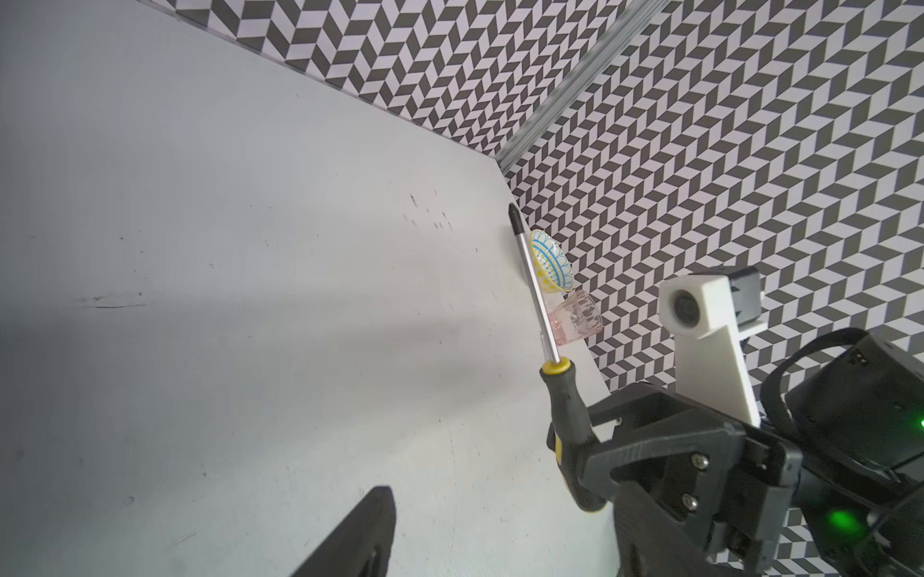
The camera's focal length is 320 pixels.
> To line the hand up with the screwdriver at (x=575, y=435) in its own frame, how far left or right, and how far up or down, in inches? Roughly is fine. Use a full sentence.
To center the screwdriver at (x=575, y=435) on the tool axis, the gripper moves 2 in right and 2 in down.
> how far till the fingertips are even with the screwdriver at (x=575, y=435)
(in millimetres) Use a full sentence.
The forward offset of the screwdriver at (x=575, y=435) from the gripper's fingertips along the gripper's axis is 60 mm.
